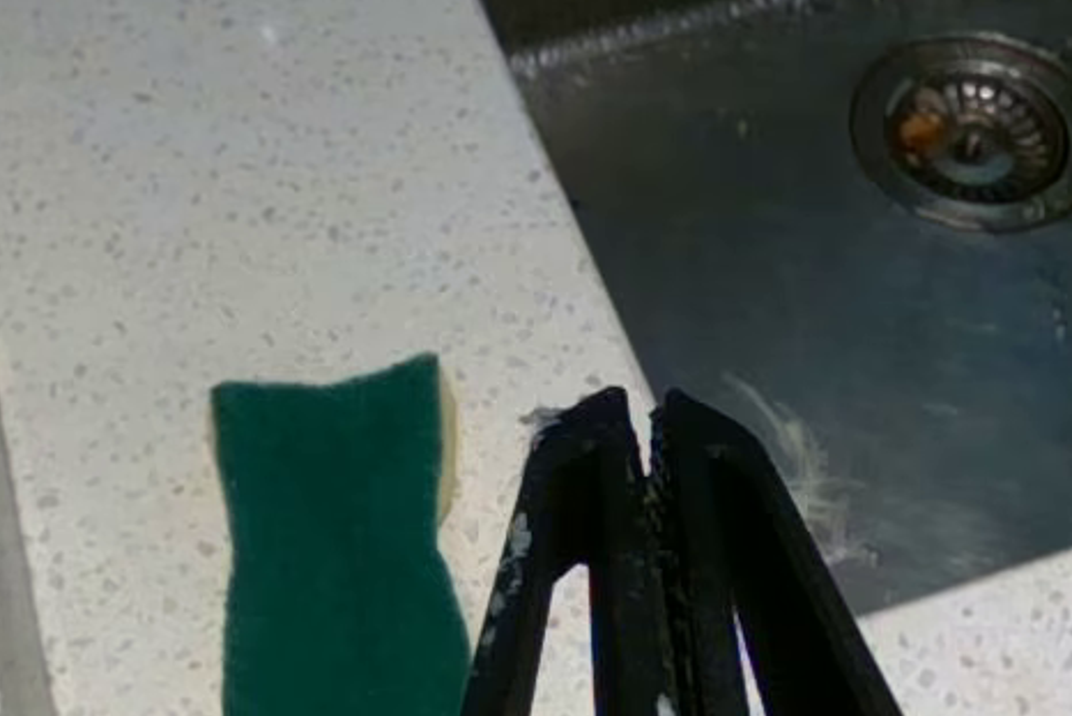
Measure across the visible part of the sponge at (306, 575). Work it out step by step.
Actual size ≈ 5.1 cm
Opposite edges: (229, 578), (450, 571)
Apparent size = sqrt((450 - 229)^2 + (578 - 571)^2) = 221 px
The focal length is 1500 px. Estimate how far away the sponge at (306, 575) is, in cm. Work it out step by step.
Distance = focal length * actual size / apparent size = 1500 * 5.1 / 221 = 34.6 cm
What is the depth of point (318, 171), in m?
0.403
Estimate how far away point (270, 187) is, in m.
0.401
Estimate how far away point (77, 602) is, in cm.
34.7
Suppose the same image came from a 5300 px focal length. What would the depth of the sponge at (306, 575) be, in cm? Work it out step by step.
Distance = focal length * actual size / apparent size = 5300 * 5.1 / 221 = 122.3 cm
